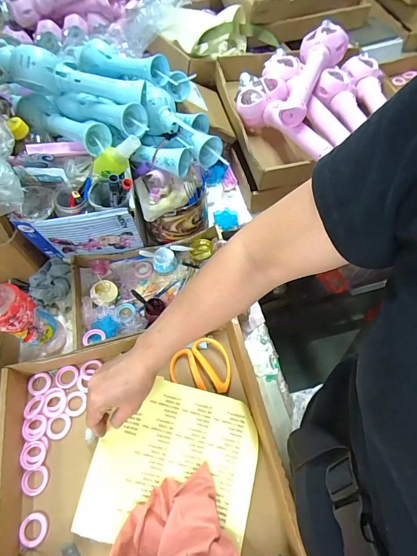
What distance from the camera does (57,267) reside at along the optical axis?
0.613 meters

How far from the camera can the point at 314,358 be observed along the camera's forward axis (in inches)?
51.08

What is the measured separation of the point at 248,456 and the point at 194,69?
81.2 centimetres

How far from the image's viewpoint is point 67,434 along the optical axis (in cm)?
50.7

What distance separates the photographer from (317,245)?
27.3cm

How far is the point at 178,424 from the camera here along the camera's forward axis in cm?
49.0

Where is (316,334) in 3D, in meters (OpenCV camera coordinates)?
(0.432, 0.227, 1.323)

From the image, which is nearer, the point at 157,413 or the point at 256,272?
the point at 256,272

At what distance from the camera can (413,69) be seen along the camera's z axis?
95.7 cm

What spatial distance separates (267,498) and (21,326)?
1.389ft

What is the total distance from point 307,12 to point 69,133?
0.792m

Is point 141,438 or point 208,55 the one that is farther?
point 208,55

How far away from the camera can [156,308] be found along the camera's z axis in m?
0.593

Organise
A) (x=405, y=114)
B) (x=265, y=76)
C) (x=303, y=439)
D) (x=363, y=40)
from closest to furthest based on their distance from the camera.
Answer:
(x=405, y=114) < (x=303, y=439) < (x=265, y=76) < (x=363, y=40)

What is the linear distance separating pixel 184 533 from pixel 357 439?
0.997ft

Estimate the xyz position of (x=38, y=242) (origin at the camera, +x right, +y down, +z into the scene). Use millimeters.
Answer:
(-287, -61, 561)

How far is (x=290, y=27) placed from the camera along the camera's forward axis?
3.075 feet

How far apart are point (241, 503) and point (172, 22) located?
3.323 ft

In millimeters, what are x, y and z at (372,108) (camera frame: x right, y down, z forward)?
(364, -376, 738)

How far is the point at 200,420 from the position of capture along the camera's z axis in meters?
0.490

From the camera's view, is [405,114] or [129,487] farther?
[129,487]

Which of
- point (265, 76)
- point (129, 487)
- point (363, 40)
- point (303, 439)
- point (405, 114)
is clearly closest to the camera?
point (405, 114)

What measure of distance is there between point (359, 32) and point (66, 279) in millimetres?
1107
